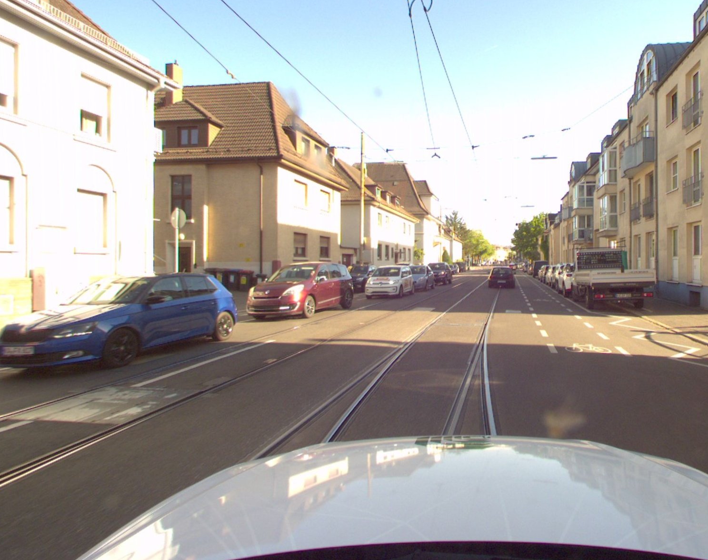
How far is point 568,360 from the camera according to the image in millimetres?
6973

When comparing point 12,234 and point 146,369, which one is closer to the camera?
point 146,369

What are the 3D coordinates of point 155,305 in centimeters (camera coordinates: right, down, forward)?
(-318, 40, 857)

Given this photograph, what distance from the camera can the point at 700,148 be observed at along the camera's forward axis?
13.8m

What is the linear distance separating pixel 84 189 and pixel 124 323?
8624mm

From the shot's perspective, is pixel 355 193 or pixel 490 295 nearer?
pixel 490 295

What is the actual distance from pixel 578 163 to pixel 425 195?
28478 millimetres

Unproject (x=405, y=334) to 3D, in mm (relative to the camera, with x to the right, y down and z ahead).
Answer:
(1190, 1160, 10076)

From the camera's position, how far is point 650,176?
19.3 metres

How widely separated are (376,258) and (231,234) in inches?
712

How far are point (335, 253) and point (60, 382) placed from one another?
85.2 ft

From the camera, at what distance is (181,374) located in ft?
23.2

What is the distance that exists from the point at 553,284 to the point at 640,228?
8166mm

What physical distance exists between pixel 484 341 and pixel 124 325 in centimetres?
624

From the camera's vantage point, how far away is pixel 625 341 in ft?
28.1

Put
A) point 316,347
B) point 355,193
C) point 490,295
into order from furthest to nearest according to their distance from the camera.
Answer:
1. point 355,193
2. point 490,295
3. point 316,347

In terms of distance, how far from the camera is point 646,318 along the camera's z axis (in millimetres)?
12628

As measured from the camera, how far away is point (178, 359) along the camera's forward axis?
823 cm

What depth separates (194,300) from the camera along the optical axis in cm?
942

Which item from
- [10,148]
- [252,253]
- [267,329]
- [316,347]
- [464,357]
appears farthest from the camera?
[252,253]

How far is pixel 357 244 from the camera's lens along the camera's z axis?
1615 inches

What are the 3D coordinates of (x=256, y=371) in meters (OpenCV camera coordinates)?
(-1.30, 1.27, 7.03)

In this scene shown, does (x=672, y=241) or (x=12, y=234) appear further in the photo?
(x=672, y=241)
